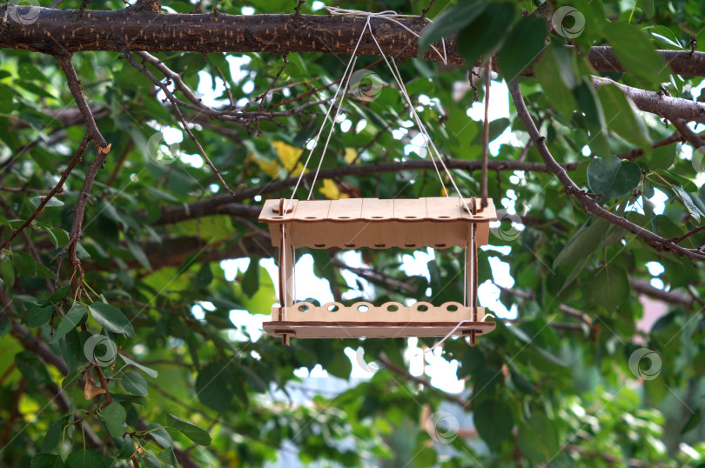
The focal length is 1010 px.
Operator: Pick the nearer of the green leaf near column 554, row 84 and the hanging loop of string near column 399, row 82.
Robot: The green leaf
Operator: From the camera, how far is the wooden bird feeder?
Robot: 1202 mm
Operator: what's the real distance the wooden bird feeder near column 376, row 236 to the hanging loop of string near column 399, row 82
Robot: 189 mm
